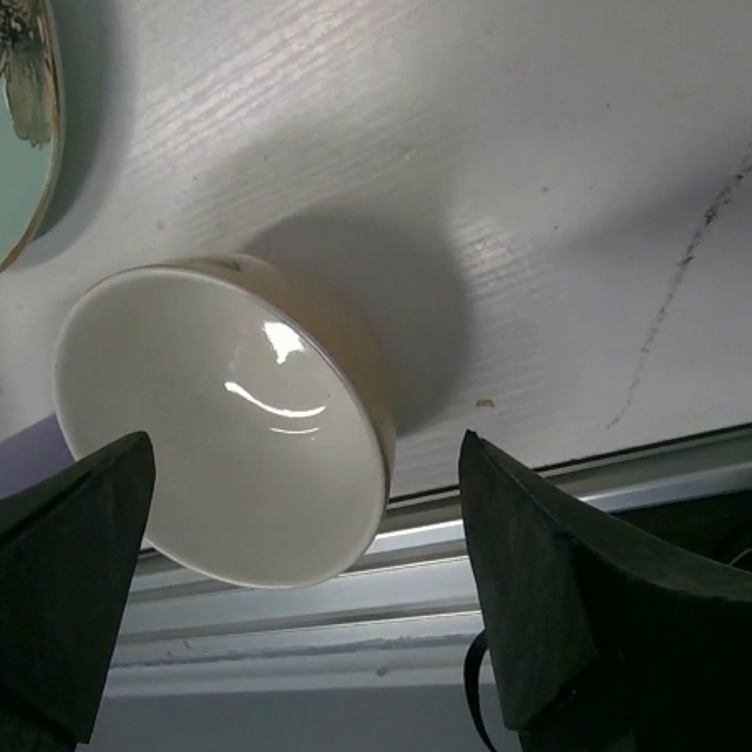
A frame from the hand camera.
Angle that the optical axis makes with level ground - 57°
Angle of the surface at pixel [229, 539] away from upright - 10°
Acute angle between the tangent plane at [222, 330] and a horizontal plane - 1°
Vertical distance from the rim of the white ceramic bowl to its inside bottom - 64 millimetres
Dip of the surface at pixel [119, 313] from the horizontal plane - 70°
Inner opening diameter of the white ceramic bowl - 108 millimetres
